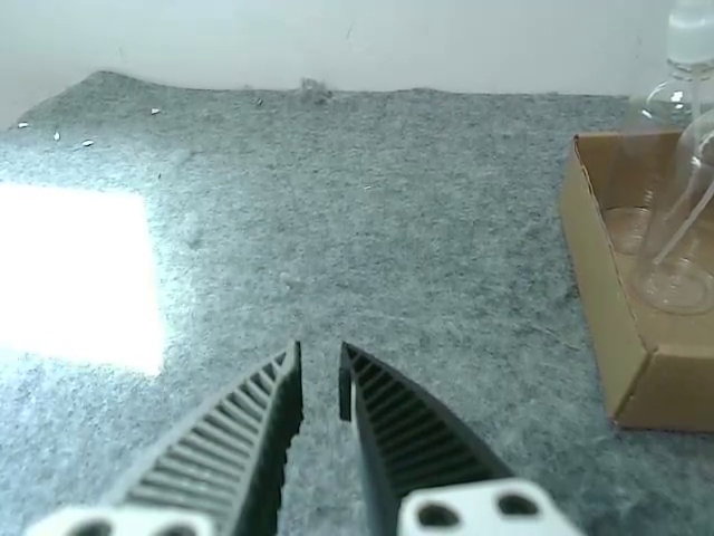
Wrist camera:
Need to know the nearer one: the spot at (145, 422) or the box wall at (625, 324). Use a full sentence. Measured from the camera, the closer of the spot at (145, 422) and the box wall at (625, 324) is the box wall at (625, 324).
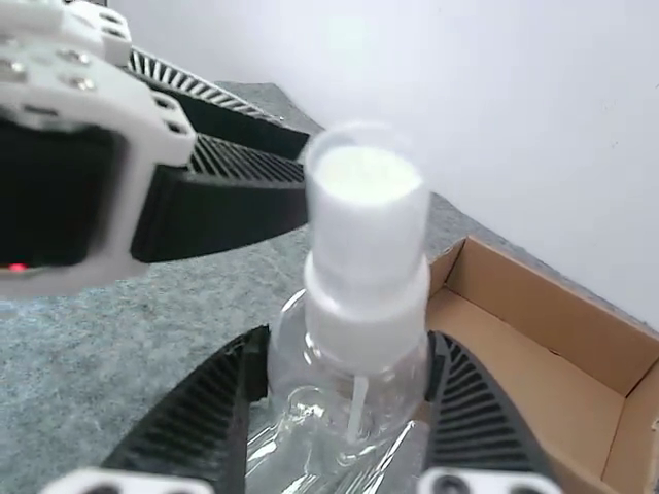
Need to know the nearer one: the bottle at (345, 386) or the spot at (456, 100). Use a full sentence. Measured from the camera, the closer of the bottle at (345, 386) and the spot at (456, 100) is the bottle at (345, 386).
